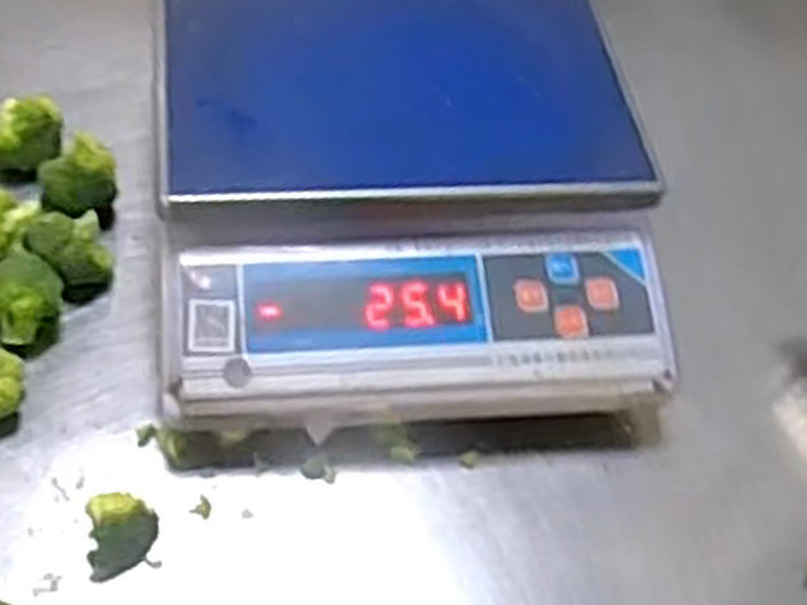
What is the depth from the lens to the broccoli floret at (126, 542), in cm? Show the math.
Edge pixels: (111, 492), (111, 580)
Physical span across the view ≈ 4.4 cm
Span in pixels = 580 − 492 = 88 px
Focal length ≈ 1140 px
Depth = focal length × physical span / span in pixels = 1140 × 4.4 / 88 = 57.0 cm
